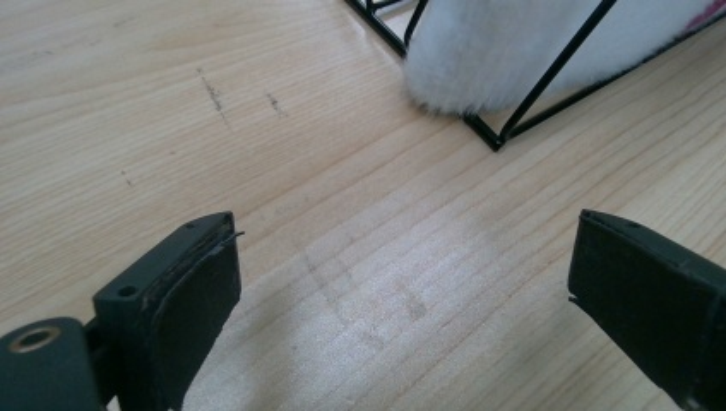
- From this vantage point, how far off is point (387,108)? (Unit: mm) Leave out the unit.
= 159
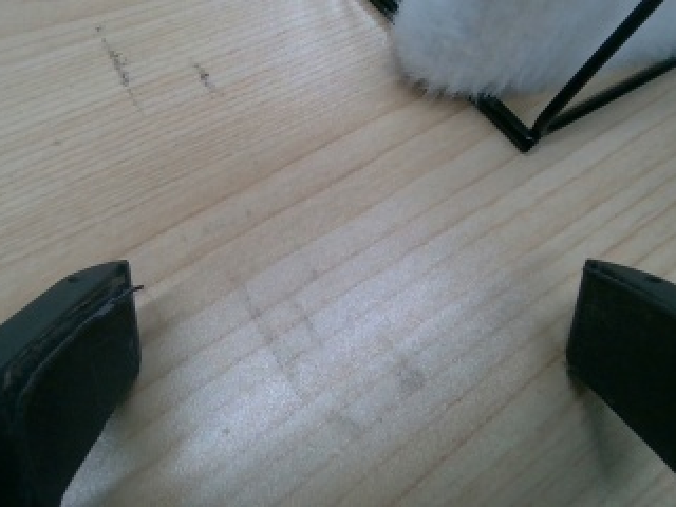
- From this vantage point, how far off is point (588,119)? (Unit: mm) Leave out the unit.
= 136
